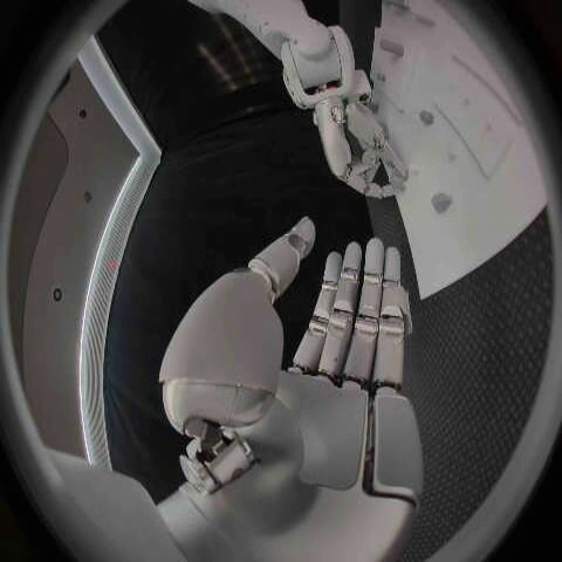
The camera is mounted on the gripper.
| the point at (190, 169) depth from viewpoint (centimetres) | 111 |
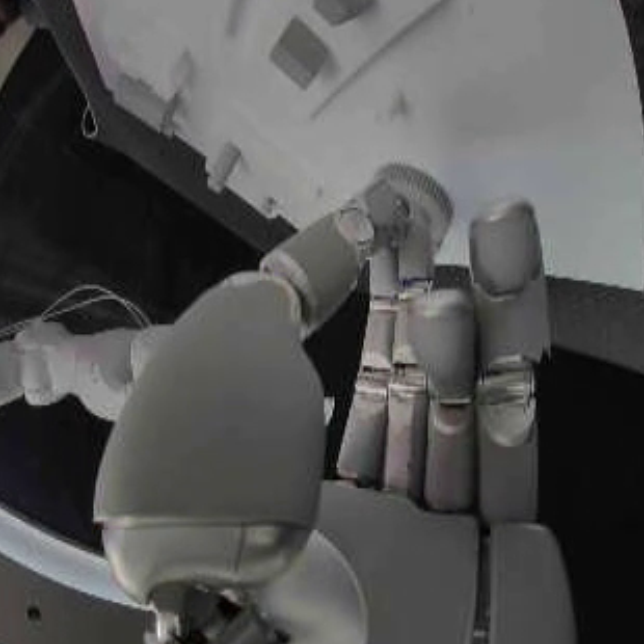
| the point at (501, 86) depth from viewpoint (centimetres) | 8 |
